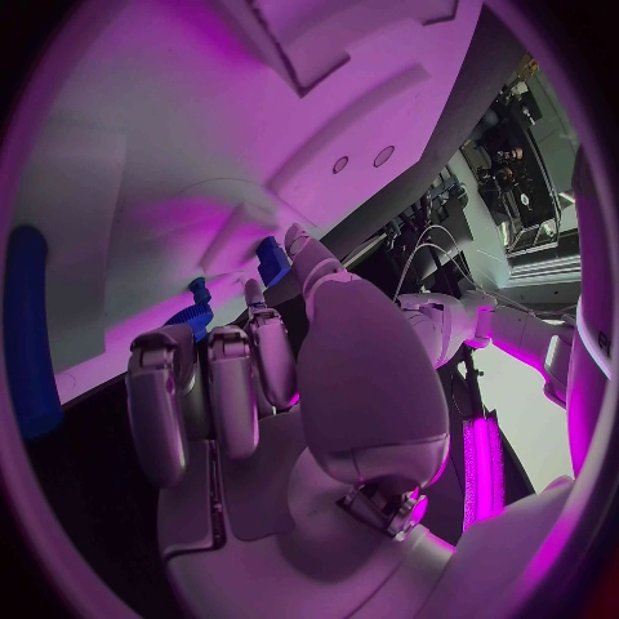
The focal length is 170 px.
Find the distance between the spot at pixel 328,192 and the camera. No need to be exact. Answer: The depth is 12 cm.
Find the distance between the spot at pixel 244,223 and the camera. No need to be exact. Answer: The depth is 10 cm.
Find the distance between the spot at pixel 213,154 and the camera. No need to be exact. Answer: The depth is 5 cm.
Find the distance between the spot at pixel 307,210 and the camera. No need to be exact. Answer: The depth is 13 cm.
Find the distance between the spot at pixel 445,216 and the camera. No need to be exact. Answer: The depth is 101 cm.
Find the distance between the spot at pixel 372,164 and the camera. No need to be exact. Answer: The depth is 12 cm.
